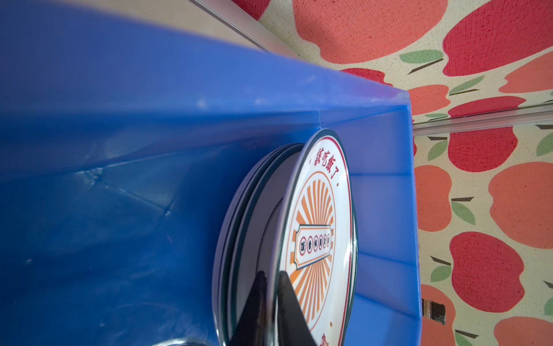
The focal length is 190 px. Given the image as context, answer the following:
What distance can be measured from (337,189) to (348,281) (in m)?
0.095

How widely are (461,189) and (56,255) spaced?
77.8 cm

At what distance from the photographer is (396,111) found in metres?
0.190

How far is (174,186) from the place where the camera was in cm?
11.6

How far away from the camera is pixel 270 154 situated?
124mm

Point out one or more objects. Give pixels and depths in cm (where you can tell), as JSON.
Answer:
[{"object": "round white sunburst plate", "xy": [317, 228], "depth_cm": 16.8}, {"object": "stacked plates", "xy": [233, 239], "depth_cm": 9.8}, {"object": "blue plastic bin", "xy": [119, 150]}]

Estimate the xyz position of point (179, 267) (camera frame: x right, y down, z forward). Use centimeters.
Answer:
(-5.7, 5.6, 11.8)

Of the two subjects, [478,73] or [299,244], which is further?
[478,73]

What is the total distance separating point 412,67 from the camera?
30.6 cm

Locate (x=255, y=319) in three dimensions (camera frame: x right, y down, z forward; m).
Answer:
(-0.006, 0.047, 0.065)

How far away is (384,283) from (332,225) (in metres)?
0.114

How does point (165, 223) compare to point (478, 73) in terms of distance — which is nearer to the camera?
point (165, 223)

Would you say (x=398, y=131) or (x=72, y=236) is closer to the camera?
(x=72, y=236)

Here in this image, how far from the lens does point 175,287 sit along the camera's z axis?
0.381ft

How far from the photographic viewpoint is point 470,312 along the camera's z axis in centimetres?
52.3

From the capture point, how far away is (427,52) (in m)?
0.270

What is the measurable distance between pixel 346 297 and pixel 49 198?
0.235m

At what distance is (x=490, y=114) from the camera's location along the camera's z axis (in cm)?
48.9
